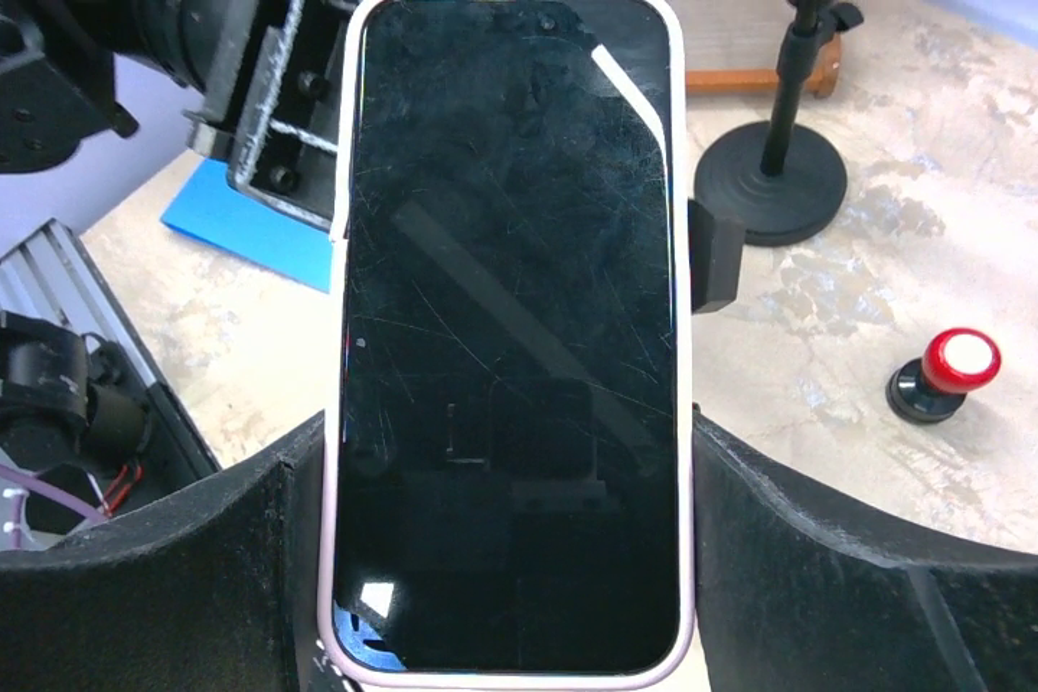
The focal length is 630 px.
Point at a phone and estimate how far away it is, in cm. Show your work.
Pixel: (513, 330)
Opposite edges: (342, 345), (688, 345)
Apparent span = 688 − 342 = 346 px
Real span ≈ 7.0 cm
Distance = focal length × real span / apparent span = 630 × 7.0 / 346 = 12.7 cm
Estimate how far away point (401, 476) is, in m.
0.123
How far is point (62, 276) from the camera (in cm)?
62.4
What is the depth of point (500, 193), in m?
0.130
